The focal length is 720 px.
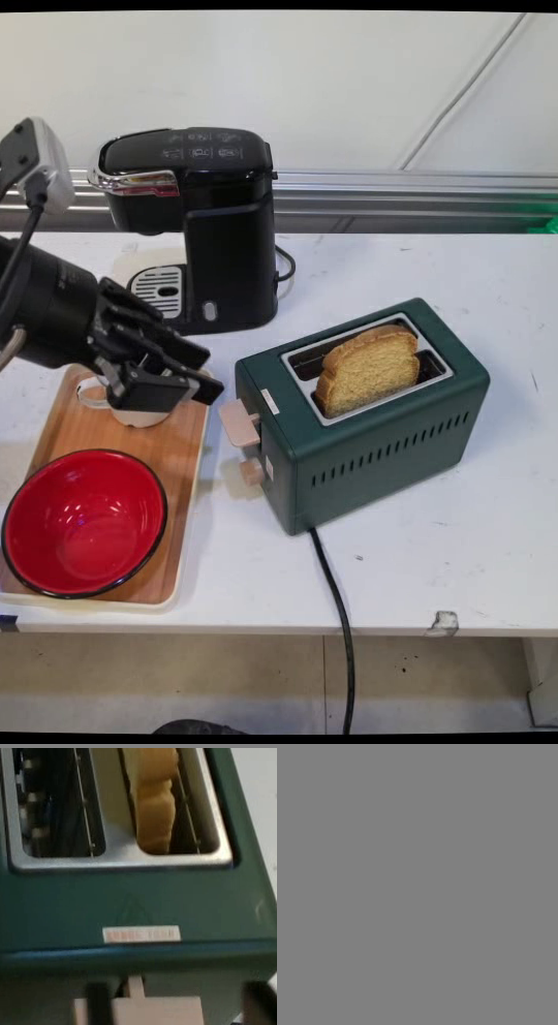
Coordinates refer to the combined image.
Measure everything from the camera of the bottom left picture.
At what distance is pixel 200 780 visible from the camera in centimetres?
32.4

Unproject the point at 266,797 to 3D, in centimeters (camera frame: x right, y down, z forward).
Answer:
(9.3, -6.5, 54.5)

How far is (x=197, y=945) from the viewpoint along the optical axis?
28.0 cm

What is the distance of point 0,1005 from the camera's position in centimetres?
28.6

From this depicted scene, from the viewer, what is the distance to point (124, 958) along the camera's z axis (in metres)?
0.272

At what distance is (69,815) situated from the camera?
0.358 metres

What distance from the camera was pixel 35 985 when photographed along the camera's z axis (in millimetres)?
273

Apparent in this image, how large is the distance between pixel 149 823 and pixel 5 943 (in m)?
0.078

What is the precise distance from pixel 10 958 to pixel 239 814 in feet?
0.399

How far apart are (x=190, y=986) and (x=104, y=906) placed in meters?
0.053

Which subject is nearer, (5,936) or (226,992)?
(5,936)

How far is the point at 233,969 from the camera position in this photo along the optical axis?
0.954 feet

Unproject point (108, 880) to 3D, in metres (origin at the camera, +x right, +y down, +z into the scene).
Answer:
(-0.012, -0.002, 0.285)

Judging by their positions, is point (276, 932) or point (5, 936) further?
point (276, 932)

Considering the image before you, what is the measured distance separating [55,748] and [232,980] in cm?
16.8

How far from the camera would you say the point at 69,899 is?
27.7cm

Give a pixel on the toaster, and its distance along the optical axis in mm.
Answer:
(123, 907), 280 mm

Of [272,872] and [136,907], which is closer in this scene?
[136,907]
